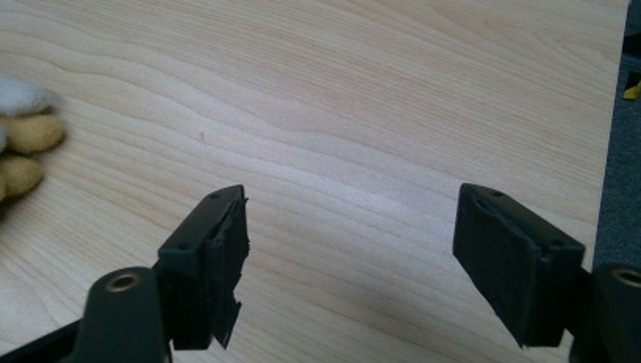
Checking: how far is point (415,133) from my camera right now in cm? Point (415,133) appears at a camera distance of 16.9 cm.
What distance separates point (379,52) from the camera in cm? Point (379,52) appears at a camera distance of 19.1 cm.
Is it more than 30 cm from the camera to point (77,99)? Reply YES or NO. NO.
Quick one: depth of point (587,158) in cm? The estimated depth of point (587,158) from the camera is 16.1 cm.
depth of point (221,298)
Use cm. Point (221,298) appears at a camera distance of 7.3 cm.
distance camera point (55,25)
Use cm. From the viewpoint of this photo, point (55,25) is 20.6 cm away.
How far is point (587,158) from point (150,252) in cm? The segment joining point (587,158) and point (150,252) has a length of 20.6 cm.
What's the distance to point (150,252) from the camera position in cm? The distance between the lens and point (150,252) is 14.6 cm.
